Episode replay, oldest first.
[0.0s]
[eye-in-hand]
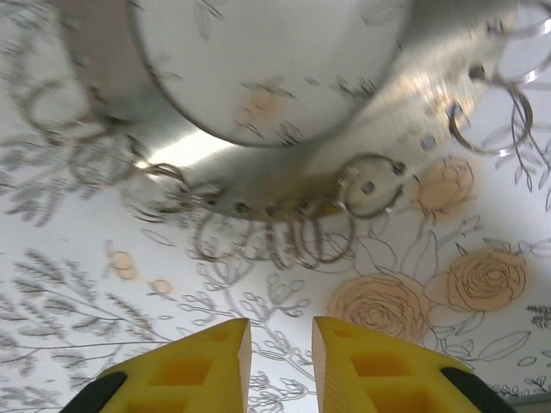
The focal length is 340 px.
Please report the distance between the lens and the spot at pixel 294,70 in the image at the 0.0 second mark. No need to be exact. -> 0.11 meters
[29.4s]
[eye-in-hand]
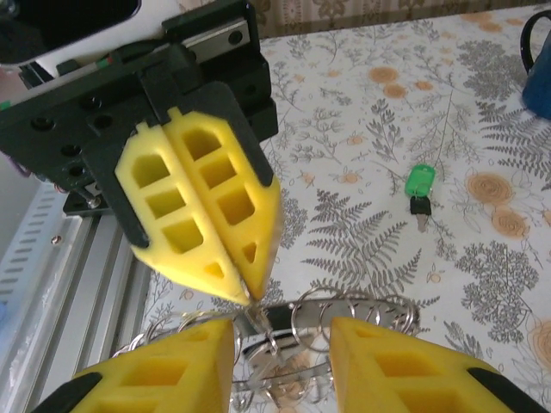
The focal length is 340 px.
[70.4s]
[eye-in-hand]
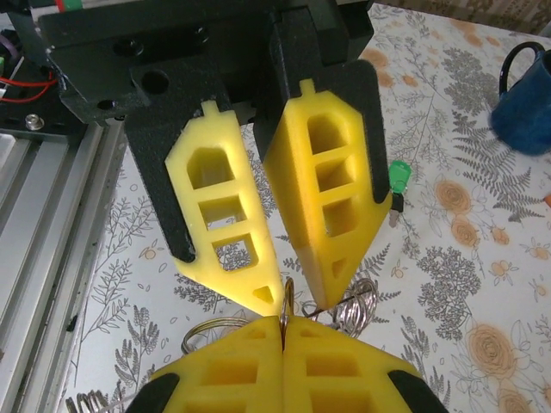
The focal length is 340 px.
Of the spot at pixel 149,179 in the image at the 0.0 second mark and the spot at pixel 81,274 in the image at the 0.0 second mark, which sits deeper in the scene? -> the spot at pixel 81,274 in the image at the 0.0 second mark
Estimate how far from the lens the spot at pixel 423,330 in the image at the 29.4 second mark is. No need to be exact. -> 0.25 meters
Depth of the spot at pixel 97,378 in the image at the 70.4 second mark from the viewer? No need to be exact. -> 0.21 meters
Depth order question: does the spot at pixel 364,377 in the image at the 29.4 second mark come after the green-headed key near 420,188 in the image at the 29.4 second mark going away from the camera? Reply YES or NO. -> NO
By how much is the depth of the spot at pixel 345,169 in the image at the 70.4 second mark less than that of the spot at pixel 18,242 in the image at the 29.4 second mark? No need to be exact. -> 0.24 meters
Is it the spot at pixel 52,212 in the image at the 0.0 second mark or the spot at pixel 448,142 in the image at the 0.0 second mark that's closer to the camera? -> the spot at pixel 448,142 in the image at the 0.0 second mark
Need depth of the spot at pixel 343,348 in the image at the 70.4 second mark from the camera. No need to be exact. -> 0.07 meters
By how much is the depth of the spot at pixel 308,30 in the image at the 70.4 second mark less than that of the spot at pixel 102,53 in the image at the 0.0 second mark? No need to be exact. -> 0.03 meters
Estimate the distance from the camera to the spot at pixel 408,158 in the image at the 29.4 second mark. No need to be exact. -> 0.35 meters
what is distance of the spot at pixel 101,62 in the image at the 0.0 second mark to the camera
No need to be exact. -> 0.12 meters
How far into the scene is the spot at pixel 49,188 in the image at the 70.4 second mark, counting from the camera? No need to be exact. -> 0.27 meters
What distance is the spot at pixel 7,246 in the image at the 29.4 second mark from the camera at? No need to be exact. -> 0.34 meters
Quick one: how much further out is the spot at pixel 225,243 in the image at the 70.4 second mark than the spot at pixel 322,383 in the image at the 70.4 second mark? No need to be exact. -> 0.03 meters
